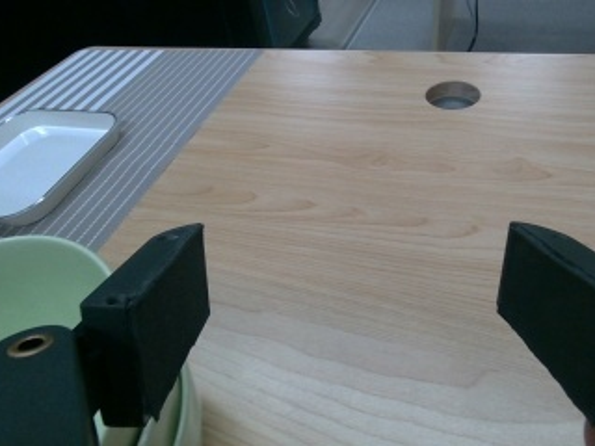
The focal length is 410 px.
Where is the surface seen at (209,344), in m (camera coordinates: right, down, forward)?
(-0.053, 0.073, 0.246)

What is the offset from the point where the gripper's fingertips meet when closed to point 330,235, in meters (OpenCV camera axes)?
(0.008, 0.002, 0.173)

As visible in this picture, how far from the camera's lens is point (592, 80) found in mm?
348

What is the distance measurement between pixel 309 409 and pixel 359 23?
2.173 metres

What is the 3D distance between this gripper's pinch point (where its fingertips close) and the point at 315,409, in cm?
13.3

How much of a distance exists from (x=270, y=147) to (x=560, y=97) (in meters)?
0.260

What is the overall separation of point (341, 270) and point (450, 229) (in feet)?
0.262

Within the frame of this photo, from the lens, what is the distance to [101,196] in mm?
363

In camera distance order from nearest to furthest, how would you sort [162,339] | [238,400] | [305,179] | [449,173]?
[162,339]
[238,400]
[449,173]
[305,179]

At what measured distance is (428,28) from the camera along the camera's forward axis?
6.132 ft

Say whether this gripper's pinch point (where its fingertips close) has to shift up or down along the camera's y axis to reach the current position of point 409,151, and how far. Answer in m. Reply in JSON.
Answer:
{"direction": "up", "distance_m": 0.066}

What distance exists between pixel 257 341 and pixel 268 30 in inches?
60.68

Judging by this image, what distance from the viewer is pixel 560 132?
31.0cm

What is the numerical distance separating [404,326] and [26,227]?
0.319m

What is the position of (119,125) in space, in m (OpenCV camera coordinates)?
(-0.189, -0.105, 0.443)

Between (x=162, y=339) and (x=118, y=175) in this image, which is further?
(x=118, y=175)

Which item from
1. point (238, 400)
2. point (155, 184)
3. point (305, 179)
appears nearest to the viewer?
point (238, 400)

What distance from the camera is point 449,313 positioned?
9.02 inches

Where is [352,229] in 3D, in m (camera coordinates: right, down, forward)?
(0.039, 0.005, 0.285)

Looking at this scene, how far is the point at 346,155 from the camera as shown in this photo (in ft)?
1.115

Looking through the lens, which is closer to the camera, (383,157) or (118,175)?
(383,157)

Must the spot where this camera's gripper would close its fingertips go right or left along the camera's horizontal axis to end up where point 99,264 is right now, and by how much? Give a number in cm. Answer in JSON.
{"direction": "left", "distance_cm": 8.1}

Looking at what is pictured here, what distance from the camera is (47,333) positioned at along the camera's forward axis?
65mm

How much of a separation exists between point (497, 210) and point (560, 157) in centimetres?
7.7

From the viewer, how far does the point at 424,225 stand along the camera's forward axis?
27.4cm

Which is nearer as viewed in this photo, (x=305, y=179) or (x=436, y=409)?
(x=436, y=409)

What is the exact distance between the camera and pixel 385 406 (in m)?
0.203
